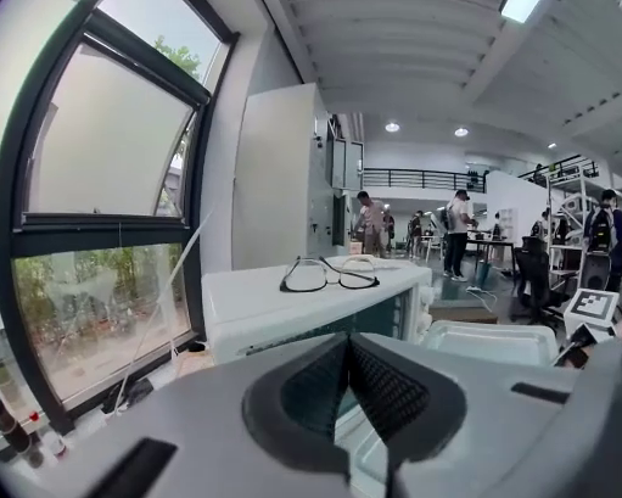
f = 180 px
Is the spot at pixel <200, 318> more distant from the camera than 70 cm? Yes.
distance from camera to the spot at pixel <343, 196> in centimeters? The camera sees the spot at pixel <343, 196> at a depth of 140.3 cm.
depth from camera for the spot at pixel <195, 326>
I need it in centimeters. Looking through the camera, the spot at pixel <195, 326> is about 108.0 cm away.
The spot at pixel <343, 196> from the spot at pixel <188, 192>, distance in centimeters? The straight-line distance between the spot at pixel <343, 196> and the spot at pixel <188, 192> is 106.6 cm.
